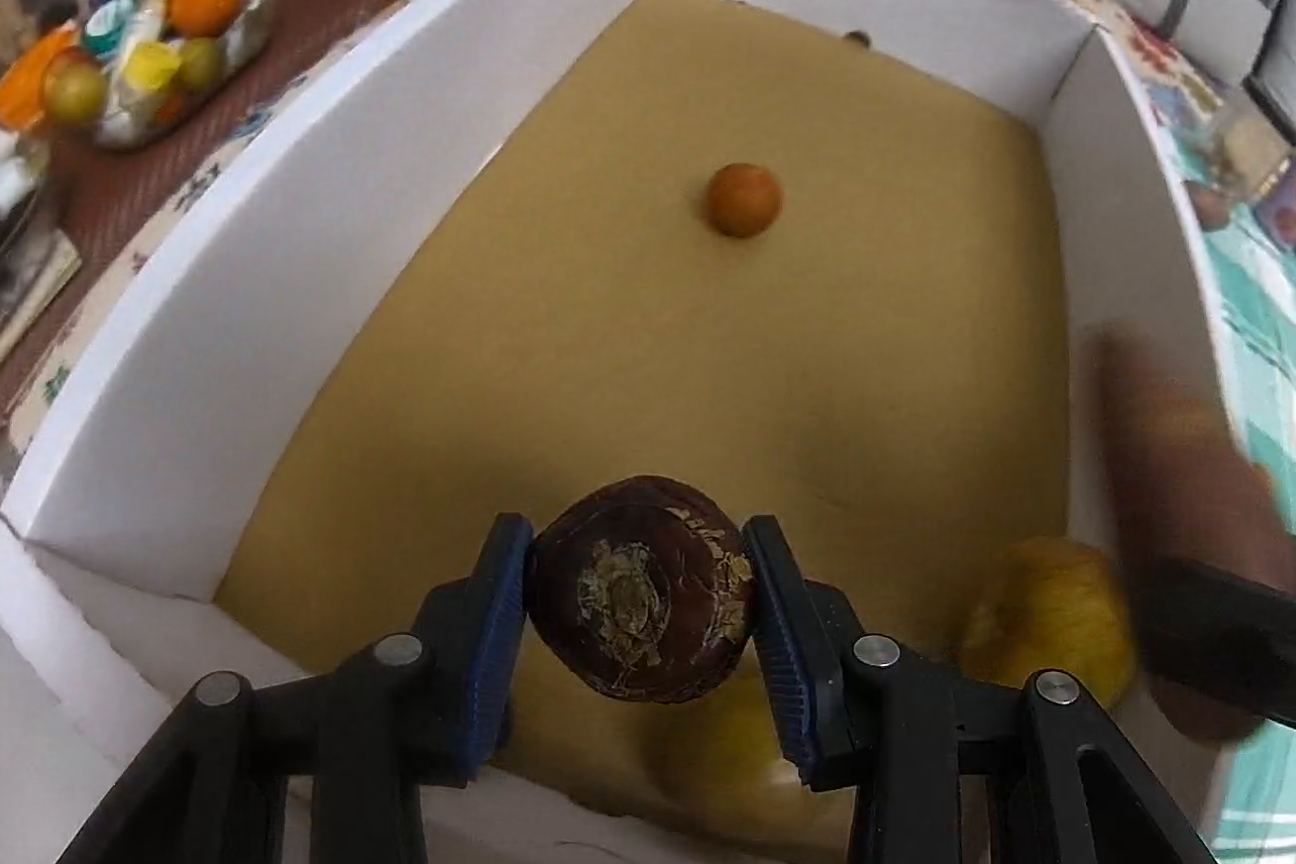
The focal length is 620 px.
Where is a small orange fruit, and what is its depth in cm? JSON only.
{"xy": [742, 198], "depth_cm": 24.5}
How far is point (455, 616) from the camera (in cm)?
8.6
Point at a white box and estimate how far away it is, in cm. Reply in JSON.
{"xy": [316, 187], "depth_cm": 16.2}
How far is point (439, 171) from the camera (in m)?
0.232
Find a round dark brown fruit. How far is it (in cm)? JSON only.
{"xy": [641, 599], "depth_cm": 9.7}
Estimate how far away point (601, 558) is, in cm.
10.2
